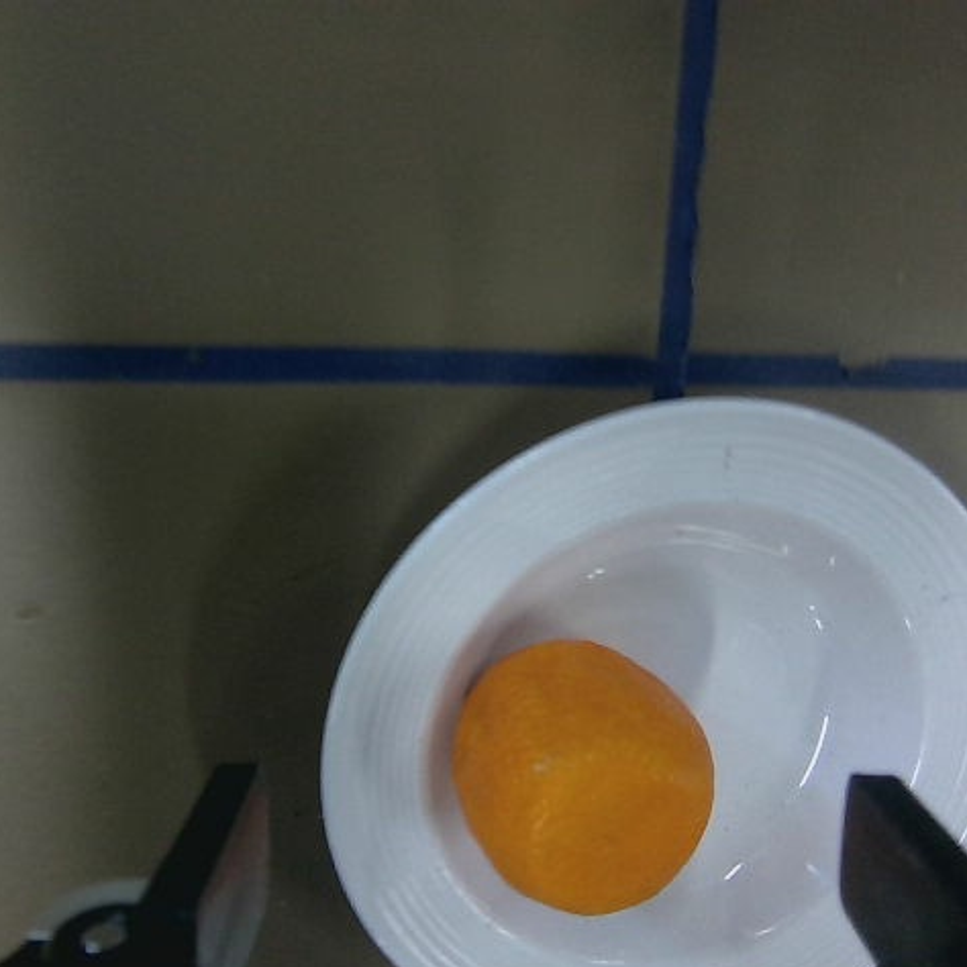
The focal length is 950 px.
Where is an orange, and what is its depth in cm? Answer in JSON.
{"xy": [582, 764], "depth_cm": 24.4}
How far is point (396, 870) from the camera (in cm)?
28.7
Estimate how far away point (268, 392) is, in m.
0.272
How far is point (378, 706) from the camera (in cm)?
26.8
